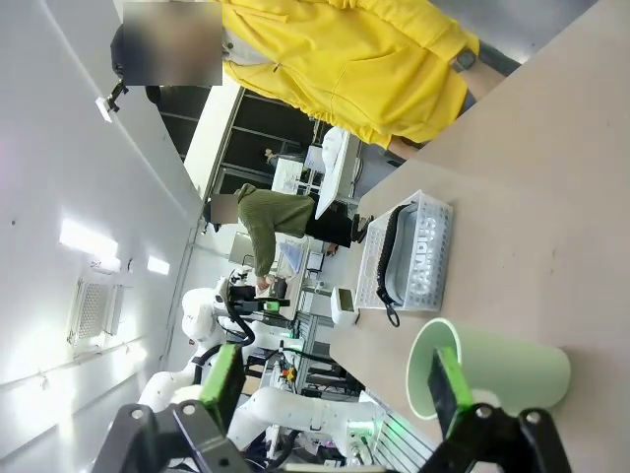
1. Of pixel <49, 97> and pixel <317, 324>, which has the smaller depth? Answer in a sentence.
The closer one is pixel <49, 97>.
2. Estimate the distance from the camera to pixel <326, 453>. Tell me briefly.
Around 2.24 m.
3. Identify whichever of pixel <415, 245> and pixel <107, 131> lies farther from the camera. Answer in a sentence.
Pixel <107, 131> lies farther out.
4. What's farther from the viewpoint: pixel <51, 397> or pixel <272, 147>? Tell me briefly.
Looks like pixel <272, 147>.
